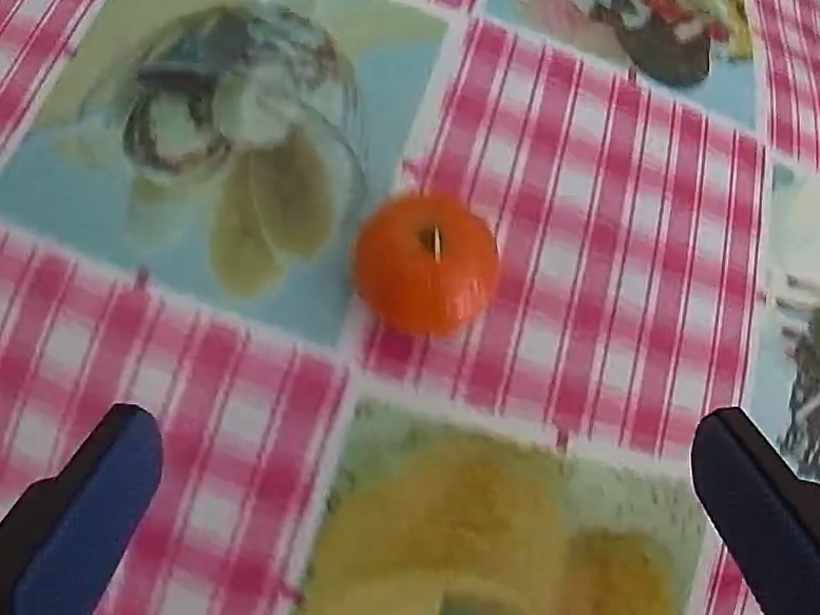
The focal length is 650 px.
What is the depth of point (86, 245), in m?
0.163
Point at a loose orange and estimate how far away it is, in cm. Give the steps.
Pixel: (426, 262)
Opposite edges: (367, 220), (484, 308)
Span in pixels = sqrt((484 - 367)^2 + (308 - 220)^2) = 146 px
Physical span: about 3.6 cm
Depth = focal length * physical span / span in pixels = 650 * 3.6 / 146 = 16.0 cm
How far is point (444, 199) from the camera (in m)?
0.162
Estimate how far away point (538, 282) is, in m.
0.188
